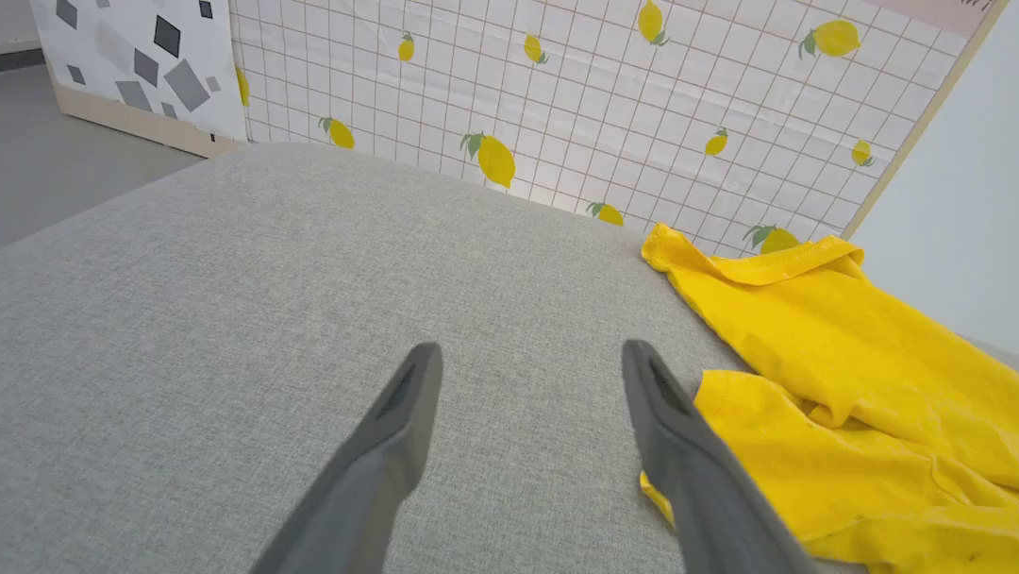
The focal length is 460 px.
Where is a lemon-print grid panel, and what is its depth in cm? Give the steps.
Location: (574, 95)
Opposite edges: (247, 127), (914, 127)
Apparent span = 914 − 247 = 667 px
True span ≈ 127.3 cm
Distance from the camera = focal length × true span / apparent span = 460 × 127.3 / 667 = 87.8 cm
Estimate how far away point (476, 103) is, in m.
0.860
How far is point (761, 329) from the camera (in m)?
0.311
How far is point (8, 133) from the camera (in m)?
1.001
